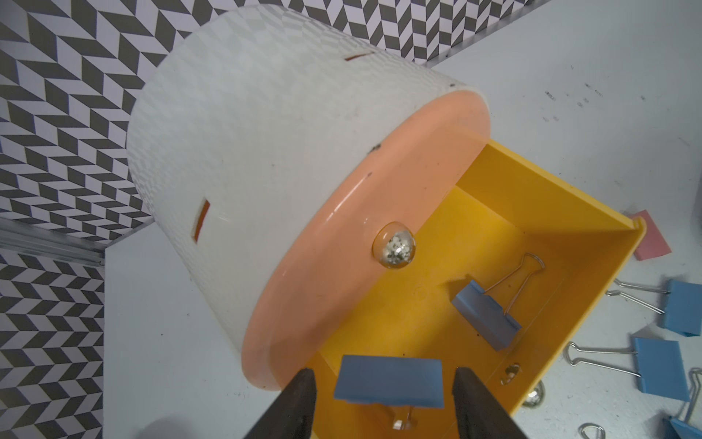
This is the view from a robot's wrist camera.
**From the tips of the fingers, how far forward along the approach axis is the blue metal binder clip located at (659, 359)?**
Roughly 106 mm

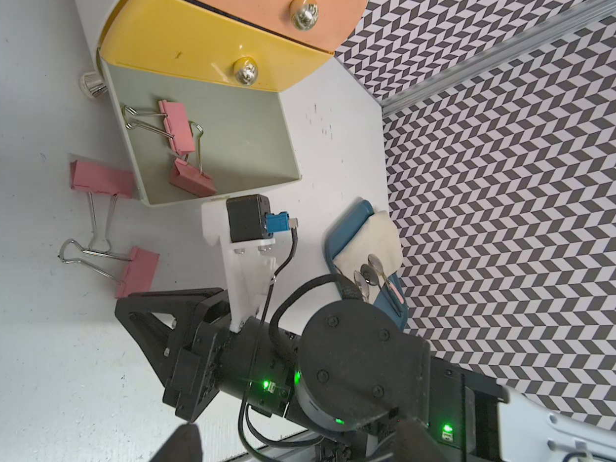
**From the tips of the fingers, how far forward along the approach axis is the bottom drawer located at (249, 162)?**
Roughly 359 mm

